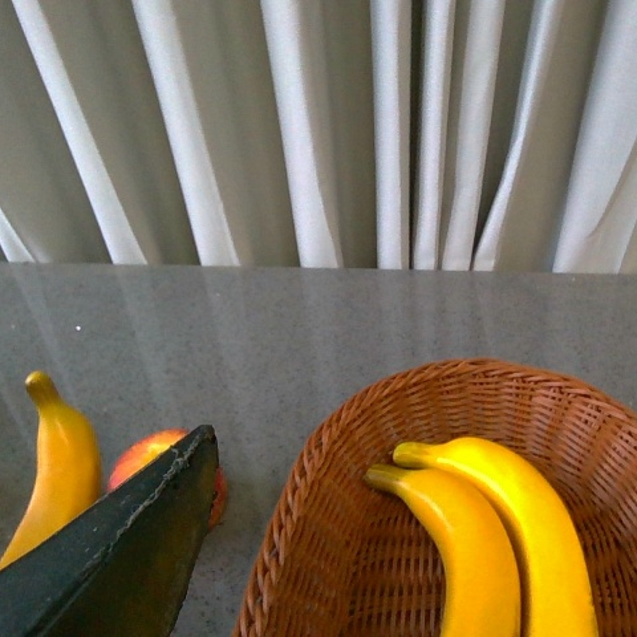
the brown woven wicker basket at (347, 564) offset from gripper (L/R): left by 0.035 m
fingertip plane to the brown woven wicker basket: 0.121 m
Image-frame vertical shift to point the gripper at the brown woven wicker basket: down
